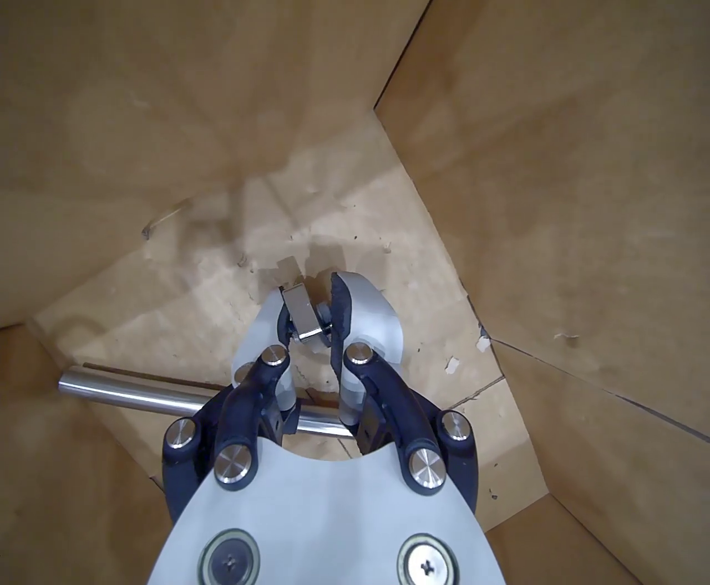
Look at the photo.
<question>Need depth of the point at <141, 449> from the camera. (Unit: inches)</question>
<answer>6.2</answer>
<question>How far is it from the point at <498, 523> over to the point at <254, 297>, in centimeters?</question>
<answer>24.8</answer>
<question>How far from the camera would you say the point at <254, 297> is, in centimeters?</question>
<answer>14.8</answer>
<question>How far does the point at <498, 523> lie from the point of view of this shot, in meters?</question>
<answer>0.191</answer>
